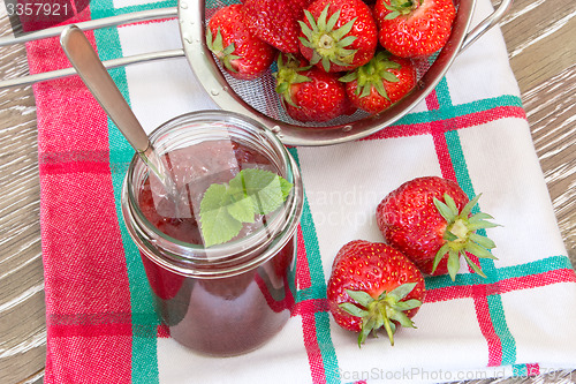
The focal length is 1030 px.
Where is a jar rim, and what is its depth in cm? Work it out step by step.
Location: (224, 251)
Opposite edges: (141, 249), (295, 166)
Size in pixels = √((295 - 141)² + (249 - 166)²) = 175 px
True size ≈ 6.9 cm
Distance = focal length · true size / size in pixels = 1030 · 6.9 / 175 = 40.6 cm
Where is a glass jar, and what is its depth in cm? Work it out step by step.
Location: (233, 268)
Opposite edges: (198, 113), (230, 353)
Size in pixels = √((230 - 198)² + (353 - 113)²) = 242 px
True size ≈ 10.1 cm
Distance = focal length · true size / size in pixels = 1030 · 10.1 / 242 = 43.0 cm
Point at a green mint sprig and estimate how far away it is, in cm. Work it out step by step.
Location: (240, 203)
Opposite edges: (201, 228), (281, 177)
Size in pixels = √((281 - 201)² + (228 - 177)²) = 95 px
True size ≈ 3.8 cm
Distance = focal length · true size / size in pixels = 1030 · 3.8 / 95 = 41.2 cm
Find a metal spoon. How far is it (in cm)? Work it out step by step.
Location: (113, 102)
Opposite edges: (65, 30), (175, 198)
Size in pixels = √((175 - 65)² + (198 - 30)²) = 201 px
True size ≈ 7.4 cm
Distance = focal length · true size / size in pixels = 1030 · 7.4 / 201 = 37.9 cm
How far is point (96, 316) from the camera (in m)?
0.489
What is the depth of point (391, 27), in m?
0.483
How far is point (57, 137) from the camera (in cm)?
53.2
